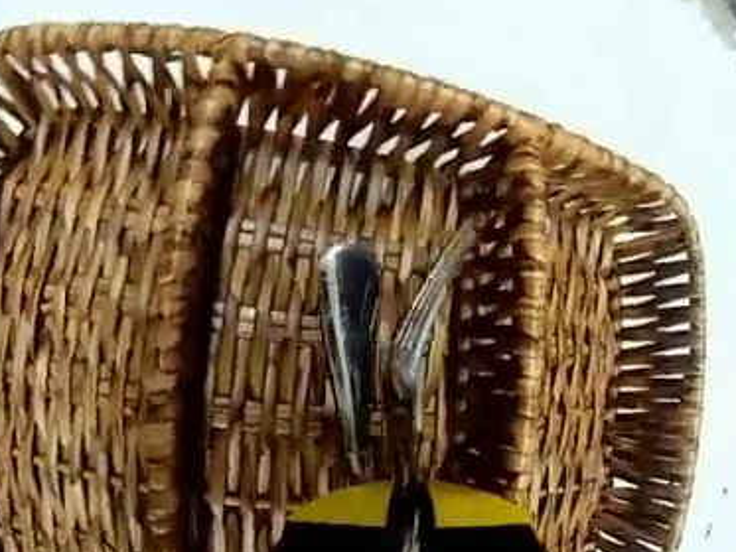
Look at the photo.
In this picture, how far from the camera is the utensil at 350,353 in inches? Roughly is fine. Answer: 5 in
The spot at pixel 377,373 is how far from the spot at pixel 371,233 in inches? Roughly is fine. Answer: 2 in
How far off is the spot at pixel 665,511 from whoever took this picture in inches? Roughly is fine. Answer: 4 in
